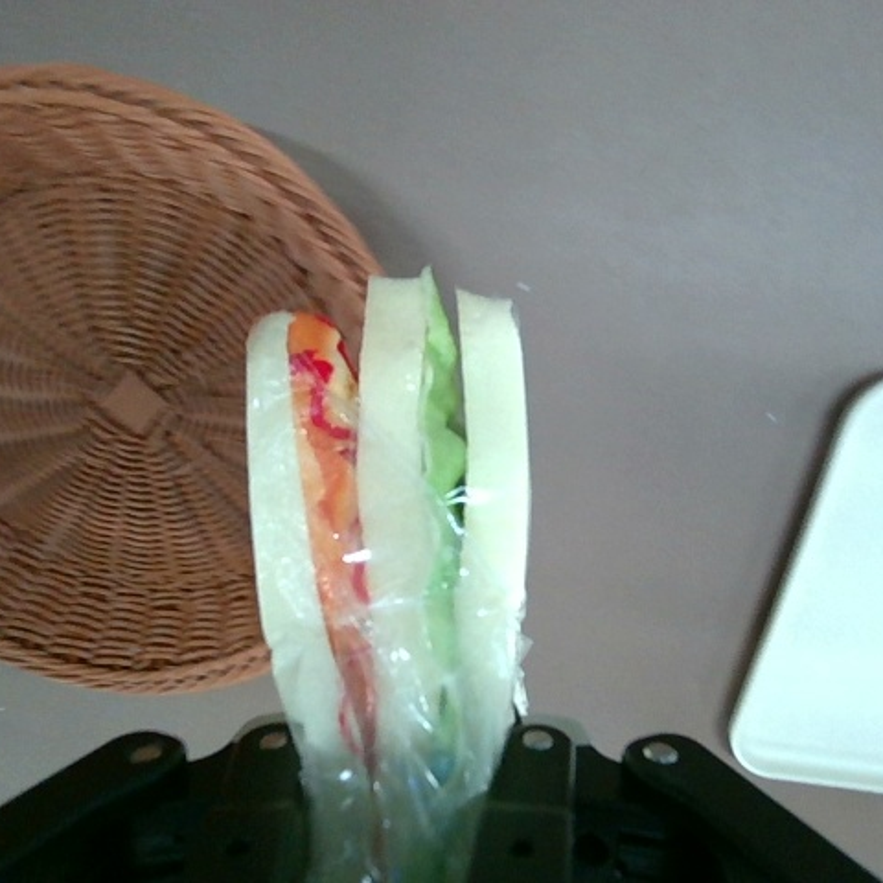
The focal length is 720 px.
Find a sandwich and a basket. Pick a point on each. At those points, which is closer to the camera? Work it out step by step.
Sandwich: pixel (390, 536), depth ≈ 12.9 cm
Basket: pixel (52, 385), depth ≈ 35.3 cm
Depths: 12.9 < 35.3
Closer: sandwich
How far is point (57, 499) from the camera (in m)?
0.374
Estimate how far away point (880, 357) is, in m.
0.372
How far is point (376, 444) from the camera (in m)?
0.134
